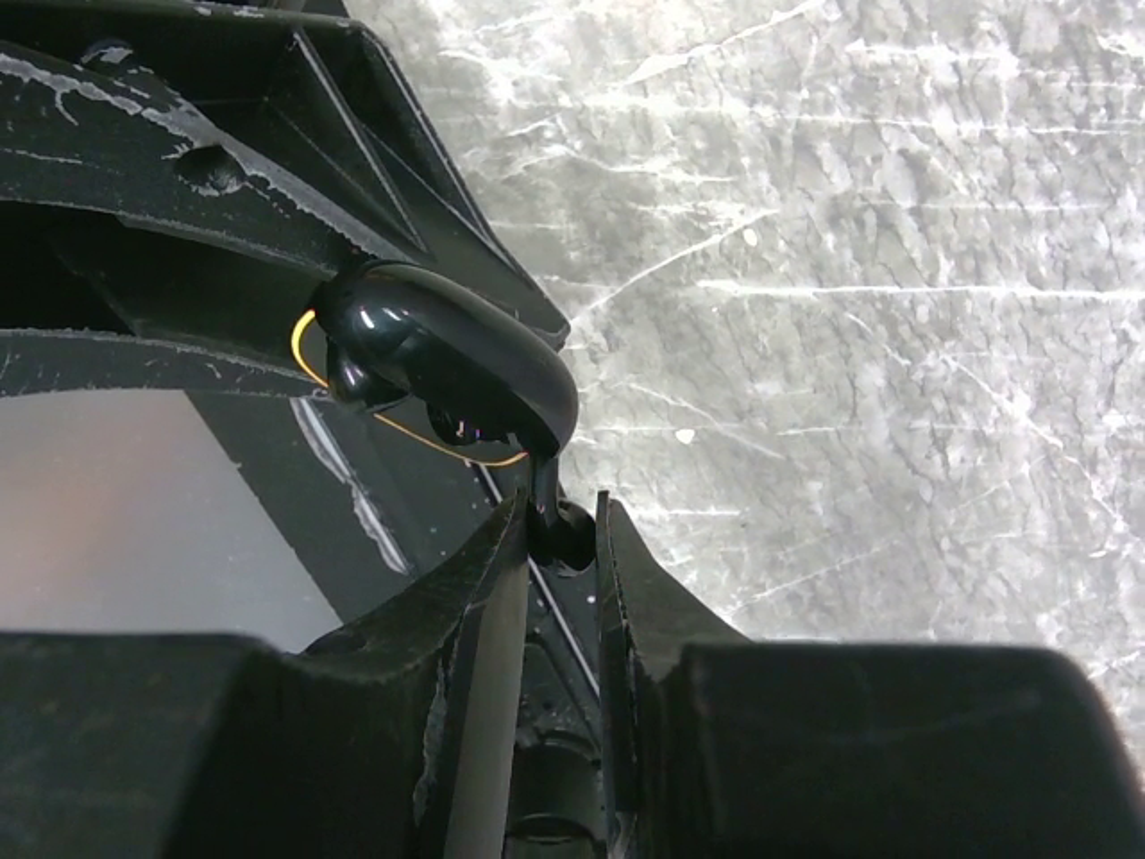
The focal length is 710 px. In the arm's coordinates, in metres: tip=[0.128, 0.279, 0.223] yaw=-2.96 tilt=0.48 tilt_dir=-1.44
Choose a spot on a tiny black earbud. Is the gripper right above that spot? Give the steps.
Tiny black earbud: at (407, 330)
Going straight down, the gripper lands at: (560, 512)
Gap right in the image ≈ -0.024 m
Gap up in the image ≈ 0.044 m
Image right, in the arm's axes = (cos(yaw), sin(yaw)) = (cos(-2.96), sin(-2.96)) = (-0.984, -0.181)
Image up, in the arm's axes = (-sin(yaw), cos(yaw)) = (0.181, -0.984)
Move = gap right × image right + gap up × image up = -0.024 × (-0.984, -0.181) + 0.044 × (0.181, -0.984) = (0.032, -0.039) m
Target = tip + move = (0.128, 0.279) + (0.032, -0.039) = (0.160, 0.240) m
Length of the move = √(0.032² + (-0.039)²) = 0.050 m
Lined up (within 0.02 m)? 0.050 ≥ 0.02, so no
